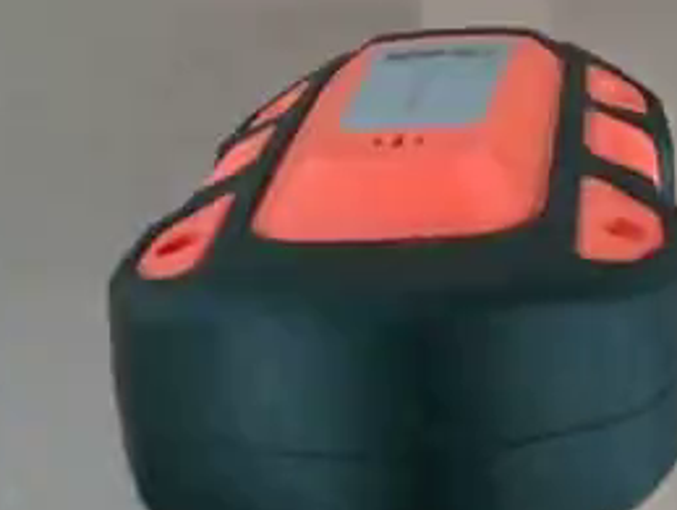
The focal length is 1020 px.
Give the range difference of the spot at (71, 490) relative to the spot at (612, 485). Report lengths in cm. ~17.7 cm
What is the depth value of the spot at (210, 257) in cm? ~11.4 cm
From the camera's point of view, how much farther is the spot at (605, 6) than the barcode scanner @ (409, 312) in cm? ~12.9 cm
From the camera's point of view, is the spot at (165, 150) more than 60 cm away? no
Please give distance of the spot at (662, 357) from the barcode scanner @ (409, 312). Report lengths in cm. ~2.7 cm
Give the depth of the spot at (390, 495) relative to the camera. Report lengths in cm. ~10.2 cm
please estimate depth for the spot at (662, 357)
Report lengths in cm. ~10.3 cm
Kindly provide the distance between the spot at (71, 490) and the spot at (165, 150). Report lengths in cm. ~9.4 cm
